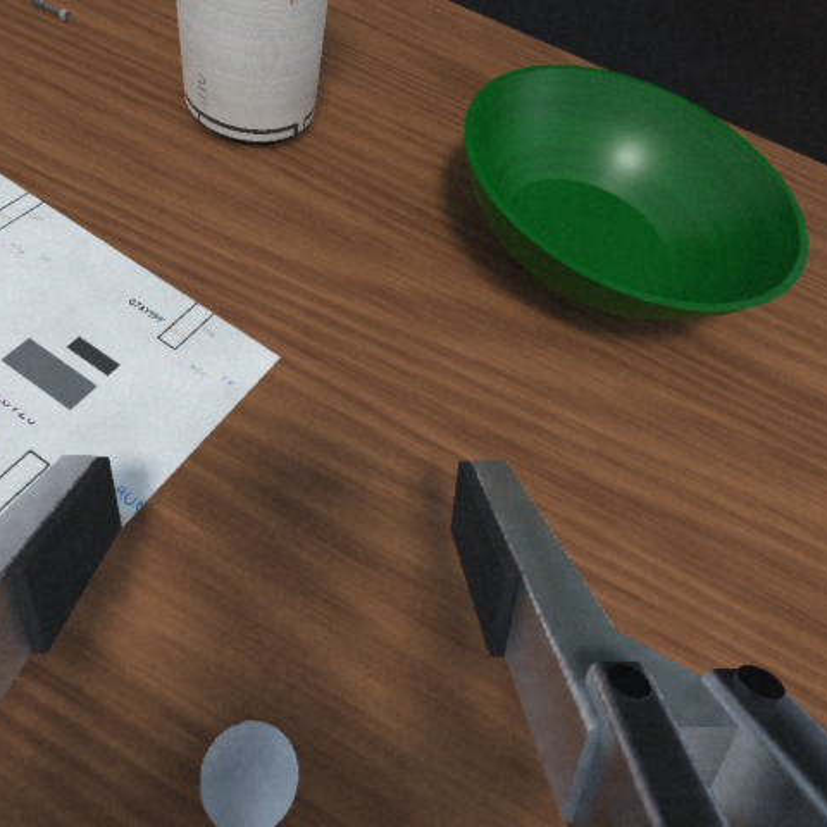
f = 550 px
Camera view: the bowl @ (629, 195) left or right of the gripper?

Confirmed: right.

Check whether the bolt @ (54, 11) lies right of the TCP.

no

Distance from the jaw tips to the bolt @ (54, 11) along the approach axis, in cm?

Roughly 19.2 centimeters.

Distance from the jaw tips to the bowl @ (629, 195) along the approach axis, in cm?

I'd say 15.4 centimeters.

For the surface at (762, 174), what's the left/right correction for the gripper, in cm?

17.5 centimeters right, roughly.

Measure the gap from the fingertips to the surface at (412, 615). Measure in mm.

About 53 millimeters straight-line.

